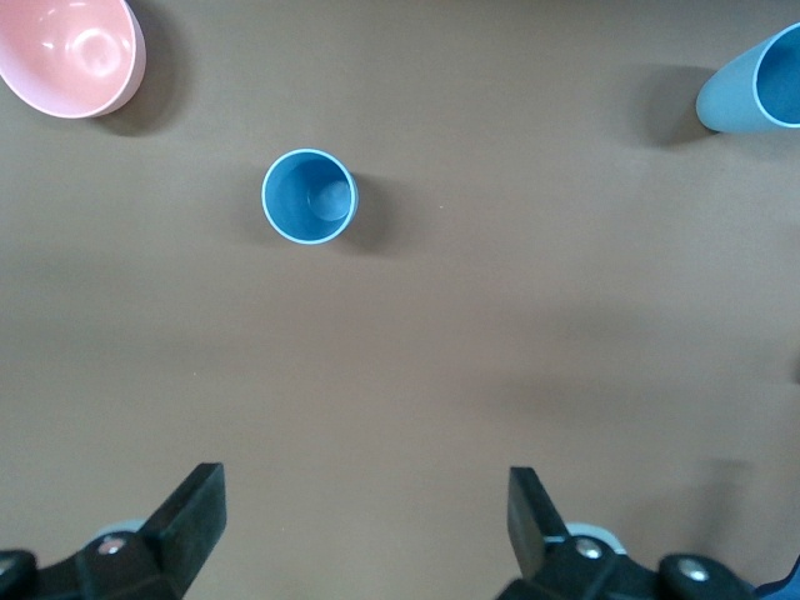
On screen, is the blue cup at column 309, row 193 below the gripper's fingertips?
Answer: No.
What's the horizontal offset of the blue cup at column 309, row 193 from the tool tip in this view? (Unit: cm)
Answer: About 8.3 cm left, I think.
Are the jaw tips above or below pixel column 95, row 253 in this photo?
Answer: The jaw tips appear below pixel column 95, row 253 in the photo.
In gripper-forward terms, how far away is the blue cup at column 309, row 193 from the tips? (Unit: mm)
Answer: 359 mm more.
